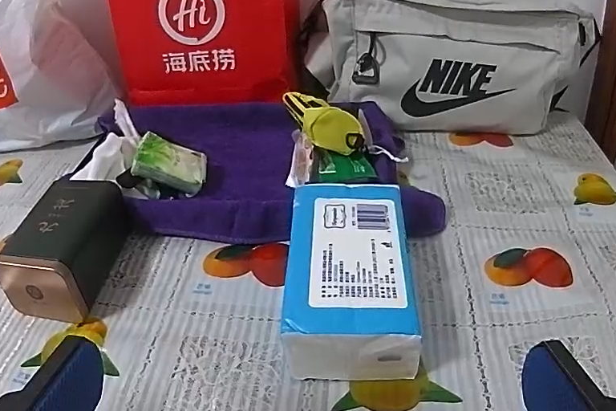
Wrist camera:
Would you say the grey Nike bag at pixel (443, 60) or the small green packet at pixel (163, 162) is farther from the camera? Tell me briefly.
Looks like the grey Nike bag.

How much distance separates the camera from the blue box at pixel (350, 314)? (Unit: cm) Tell me briefly.
It's about 30.5 centimetres away.

Let's figure out how wide the blue box at pixel (350, 314) is. (Unit: cm) Tell me briefly.
Probably around 8.5 centimetres.

